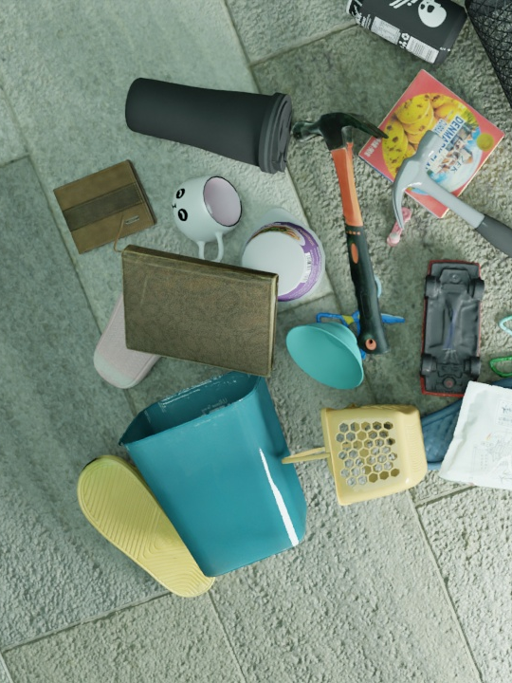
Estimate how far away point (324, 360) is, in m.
1.184
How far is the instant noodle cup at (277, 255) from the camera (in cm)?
117.0
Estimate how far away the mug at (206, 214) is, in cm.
118.1
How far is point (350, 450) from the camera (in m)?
1.093
